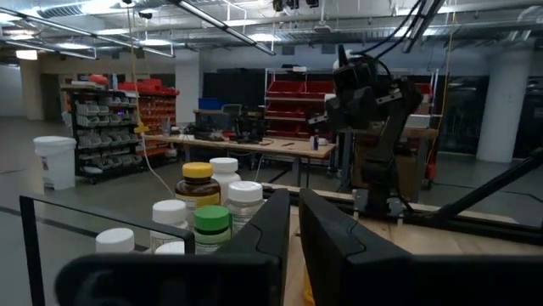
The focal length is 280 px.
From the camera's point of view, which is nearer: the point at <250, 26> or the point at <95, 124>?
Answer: point at <95, 124>
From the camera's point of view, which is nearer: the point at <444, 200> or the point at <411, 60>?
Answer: point at <444, 200>
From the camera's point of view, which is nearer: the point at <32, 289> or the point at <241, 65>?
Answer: point at <32, 289>
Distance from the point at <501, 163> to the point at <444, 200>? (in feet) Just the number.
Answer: 8.7
